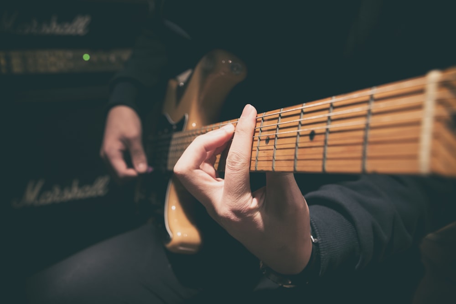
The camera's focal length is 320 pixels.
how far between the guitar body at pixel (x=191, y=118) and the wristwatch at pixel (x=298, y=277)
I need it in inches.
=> About 10.5 inches, straight-line.
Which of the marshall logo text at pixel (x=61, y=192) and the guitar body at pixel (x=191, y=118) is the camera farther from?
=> Probably the marshall logo text.
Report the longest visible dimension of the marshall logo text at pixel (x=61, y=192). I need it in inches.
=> around 9.7 inches
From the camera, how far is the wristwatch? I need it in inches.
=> Depth: 13.8 inches.
